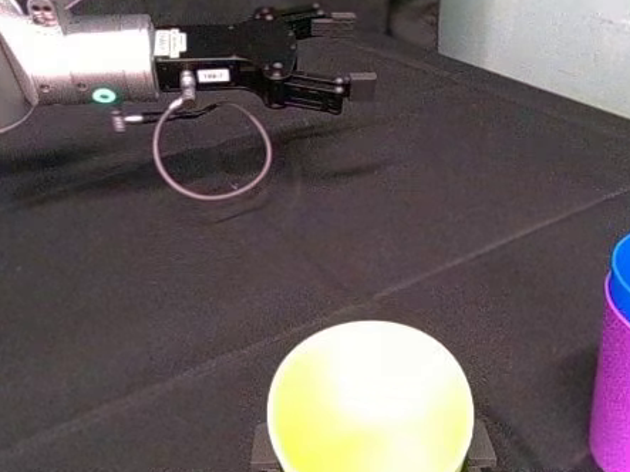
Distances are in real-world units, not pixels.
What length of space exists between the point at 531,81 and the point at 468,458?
0.937 m

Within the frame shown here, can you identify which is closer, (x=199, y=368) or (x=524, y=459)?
(x=524, y=459)

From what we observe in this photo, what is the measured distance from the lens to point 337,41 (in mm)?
823

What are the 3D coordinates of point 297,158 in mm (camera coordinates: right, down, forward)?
(-15, -67, 499)

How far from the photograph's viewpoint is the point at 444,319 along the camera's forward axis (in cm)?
30.5

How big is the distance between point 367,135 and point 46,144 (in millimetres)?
323

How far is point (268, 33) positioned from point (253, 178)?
118 mm

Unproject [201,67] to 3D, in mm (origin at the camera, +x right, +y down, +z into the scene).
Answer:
(-76, -113, 386)

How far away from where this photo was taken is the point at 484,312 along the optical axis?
0.306 m

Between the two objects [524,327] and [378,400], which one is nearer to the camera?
[378,400]

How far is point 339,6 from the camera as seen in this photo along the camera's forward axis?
0.860 metres

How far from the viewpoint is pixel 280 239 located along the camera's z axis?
38.9 centimetres

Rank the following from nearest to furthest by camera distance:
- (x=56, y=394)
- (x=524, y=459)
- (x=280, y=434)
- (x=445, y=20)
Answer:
(x=280, y=434)
(x=524, y=459)
(x=56, y=394)
(x=445, y=20)

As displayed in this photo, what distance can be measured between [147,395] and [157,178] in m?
0.253

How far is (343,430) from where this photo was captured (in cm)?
18.5

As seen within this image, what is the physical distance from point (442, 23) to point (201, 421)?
107.6 cm

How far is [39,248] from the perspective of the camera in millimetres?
408

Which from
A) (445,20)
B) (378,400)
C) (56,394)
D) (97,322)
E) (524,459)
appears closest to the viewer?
(378,400)

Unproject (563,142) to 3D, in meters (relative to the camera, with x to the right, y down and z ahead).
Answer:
(0.215, -0.080, 0.481)

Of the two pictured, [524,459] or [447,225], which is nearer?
[524,459]

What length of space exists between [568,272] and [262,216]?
0.213 m

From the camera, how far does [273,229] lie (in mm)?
401

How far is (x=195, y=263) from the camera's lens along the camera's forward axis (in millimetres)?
374
